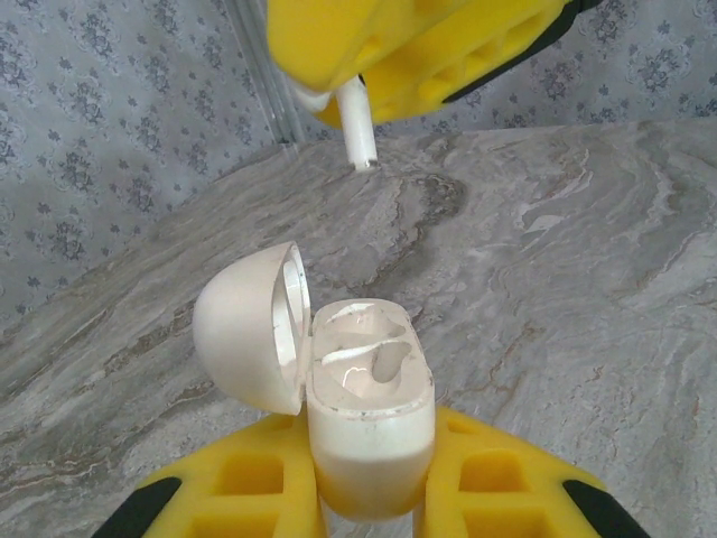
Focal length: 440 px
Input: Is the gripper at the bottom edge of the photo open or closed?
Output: Closed around an object
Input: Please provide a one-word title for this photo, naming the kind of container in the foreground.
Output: Case
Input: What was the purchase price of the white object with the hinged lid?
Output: The photo cannot tell
Input: How far is it from the white charging case at (370, 415) over to the spot at pixel (283, 84) (mm)? No need to be exact. Use a full sentence.
Output: The real-world distance between the white charging case at (370, 415) and the spot at pixel (283, 84) is approximately 819 mm.
Input: Tell which is farther away: the spot at pixel (517, 277) or the white charging case at (370, 415). Use a full sentence.
Output: As for the spot at pixel (517, 277) and the white charging case at (370, 415), the farther away is the spot at pixel (517, 277).
